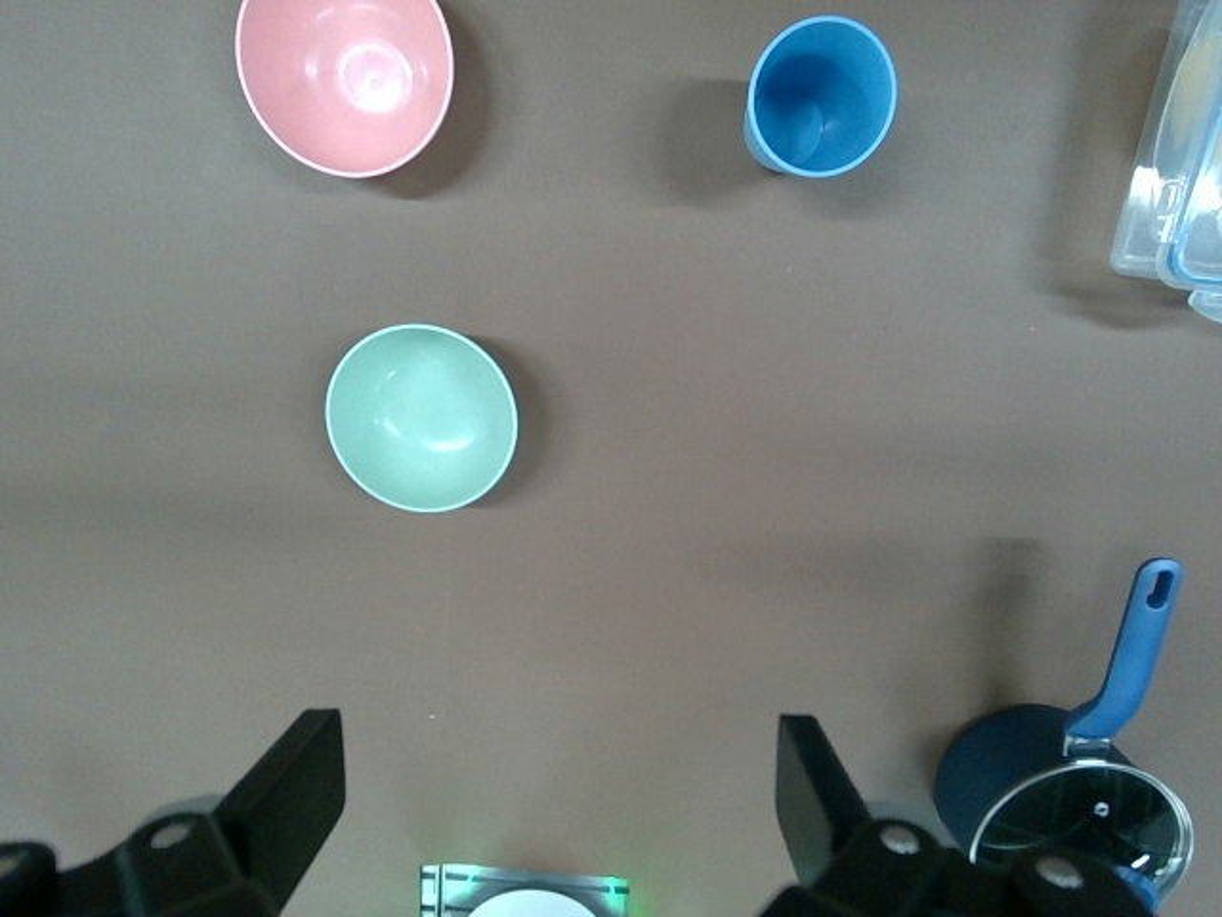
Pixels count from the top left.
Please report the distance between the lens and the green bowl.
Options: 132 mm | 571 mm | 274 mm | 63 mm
571 mm

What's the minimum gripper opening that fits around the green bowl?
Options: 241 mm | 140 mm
140 mm

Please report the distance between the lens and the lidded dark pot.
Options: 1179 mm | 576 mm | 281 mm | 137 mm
576 mm

